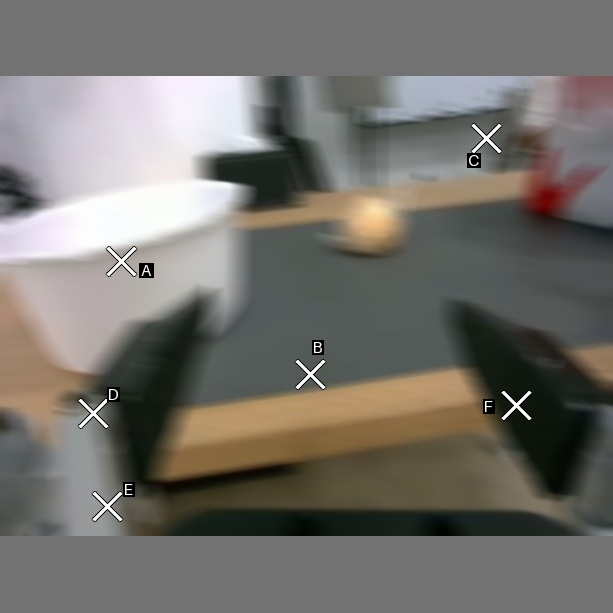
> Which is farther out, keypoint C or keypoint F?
When keypoint C and keypoint F are compared by camera distance, the farther is keypoint C.
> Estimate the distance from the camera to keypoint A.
The image puts keypoint A at a depth of 22.3 cm.
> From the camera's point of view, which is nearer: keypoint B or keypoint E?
In the depth comparison of keypoint B and keypoint E, the closer one is keypoint E.
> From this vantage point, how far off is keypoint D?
The distance from the camera to keypoint D comes out to 6.9 cm.
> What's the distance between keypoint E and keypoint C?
The vector from keypoint E to keypoint C has a length of 372.6 cm.
